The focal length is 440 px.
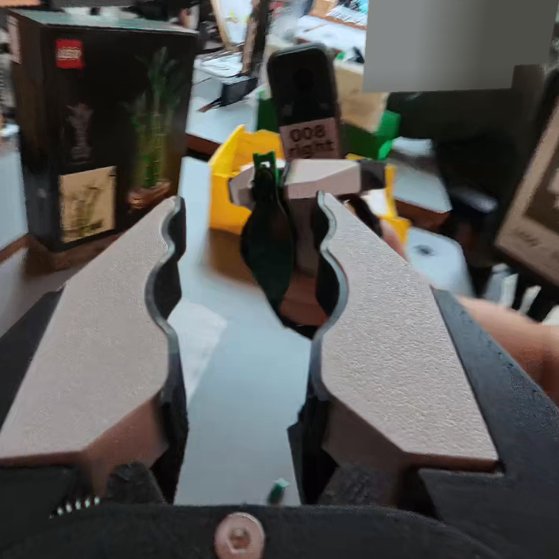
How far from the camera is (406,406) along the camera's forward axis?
0.073 m

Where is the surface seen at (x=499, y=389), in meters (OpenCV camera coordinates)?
(0.036, 0.017, 0.076)

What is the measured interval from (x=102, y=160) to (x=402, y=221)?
0.387 metres

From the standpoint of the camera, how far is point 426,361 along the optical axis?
0.080m

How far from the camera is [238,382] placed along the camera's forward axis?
437mm

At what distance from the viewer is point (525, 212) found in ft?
2.320

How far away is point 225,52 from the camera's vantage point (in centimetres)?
163.0

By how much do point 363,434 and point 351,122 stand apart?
86.3 cm

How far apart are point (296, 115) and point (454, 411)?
0.849ft

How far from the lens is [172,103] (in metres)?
0.493

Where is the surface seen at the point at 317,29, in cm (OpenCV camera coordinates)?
(21.0, -140.6, 230.9)

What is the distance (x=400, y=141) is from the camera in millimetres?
1221

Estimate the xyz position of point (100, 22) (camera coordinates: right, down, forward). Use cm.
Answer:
(-17.4, -25.1, 38.7)

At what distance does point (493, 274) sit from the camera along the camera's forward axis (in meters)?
1.197

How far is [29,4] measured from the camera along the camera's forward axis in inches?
72.18
